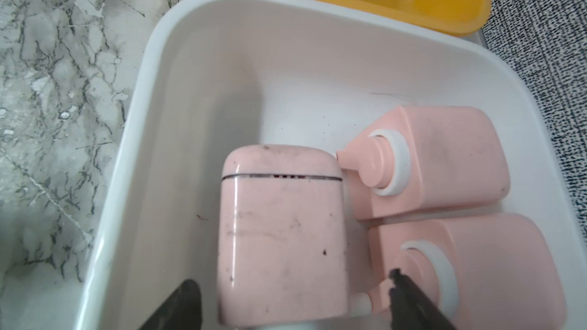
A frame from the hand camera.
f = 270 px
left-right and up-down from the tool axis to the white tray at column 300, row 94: Right: 0.3 cm, up: 3.2 cm.
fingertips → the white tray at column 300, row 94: 13.1 cm.
